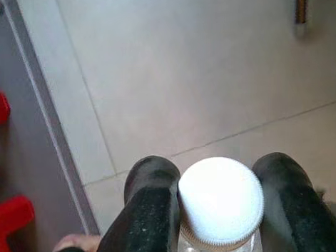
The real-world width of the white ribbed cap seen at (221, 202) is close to 22 mm.
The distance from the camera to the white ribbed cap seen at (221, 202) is 81 mm.
